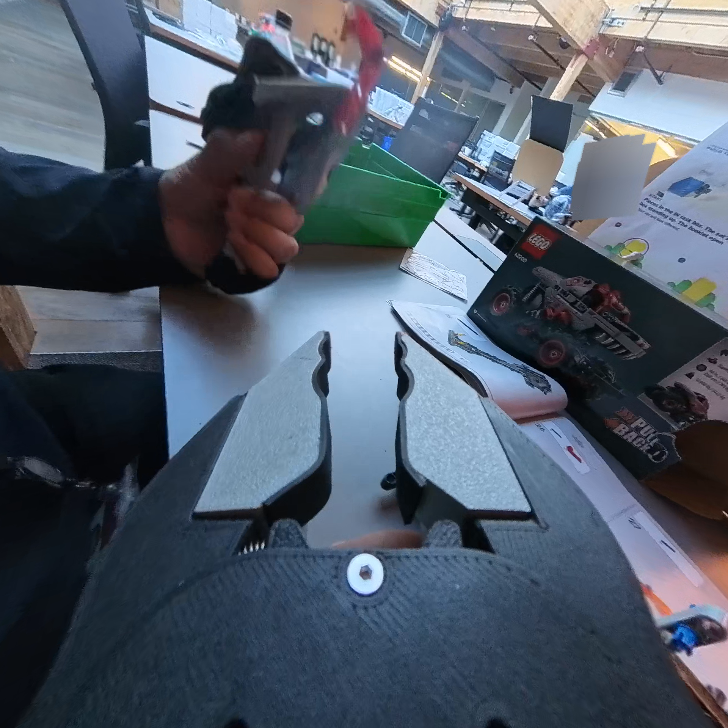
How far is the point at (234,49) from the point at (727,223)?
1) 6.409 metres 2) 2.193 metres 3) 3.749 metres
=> 3)
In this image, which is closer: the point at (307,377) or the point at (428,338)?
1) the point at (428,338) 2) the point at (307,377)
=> 2)
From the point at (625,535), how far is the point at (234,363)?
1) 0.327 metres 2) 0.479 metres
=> 1)
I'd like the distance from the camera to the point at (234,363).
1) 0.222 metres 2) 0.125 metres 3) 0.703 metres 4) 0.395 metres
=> 1)
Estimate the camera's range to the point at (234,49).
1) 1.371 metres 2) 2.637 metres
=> 2)
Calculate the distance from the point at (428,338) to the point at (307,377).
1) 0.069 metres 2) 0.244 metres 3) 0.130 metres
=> 2)
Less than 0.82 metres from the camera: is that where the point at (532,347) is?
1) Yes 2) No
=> 1)
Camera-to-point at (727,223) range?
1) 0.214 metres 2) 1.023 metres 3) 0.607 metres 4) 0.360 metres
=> 4)
